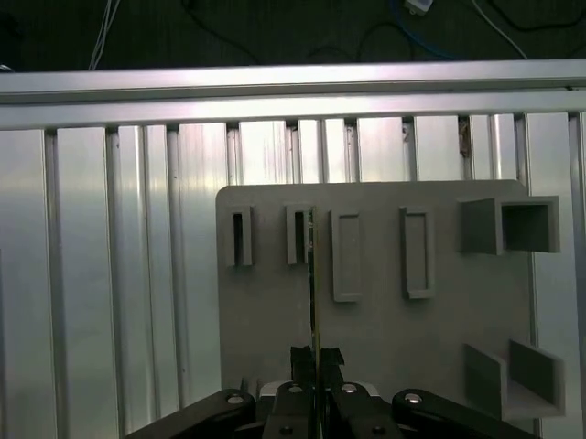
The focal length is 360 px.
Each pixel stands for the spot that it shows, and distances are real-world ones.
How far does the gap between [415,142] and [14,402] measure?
313 millimetres

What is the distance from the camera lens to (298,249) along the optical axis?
228 millimetres

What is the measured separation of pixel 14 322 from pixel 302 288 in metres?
0.188

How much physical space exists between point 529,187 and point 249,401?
240mm

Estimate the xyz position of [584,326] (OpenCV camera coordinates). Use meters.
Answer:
(0.203, 0.071, 0.249)

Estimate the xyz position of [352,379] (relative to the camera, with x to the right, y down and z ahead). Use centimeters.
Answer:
(3.9, 10.0, 23.2)

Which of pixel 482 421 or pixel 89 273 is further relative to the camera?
pixel 89 273

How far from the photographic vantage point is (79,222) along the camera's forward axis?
234 mm

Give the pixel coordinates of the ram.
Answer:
(314,294)

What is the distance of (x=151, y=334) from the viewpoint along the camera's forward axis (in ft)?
0.775

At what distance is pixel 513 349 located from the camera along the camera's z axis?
234mm

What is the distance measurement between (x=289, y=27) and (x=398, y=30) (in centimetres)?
32.7

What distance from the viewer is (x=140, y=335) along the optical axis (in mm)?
236

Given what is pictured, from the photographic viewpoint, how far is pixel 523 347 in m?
0.225

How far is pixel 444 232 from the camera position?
0.235 m

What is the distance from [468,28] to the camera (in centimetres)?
109.3
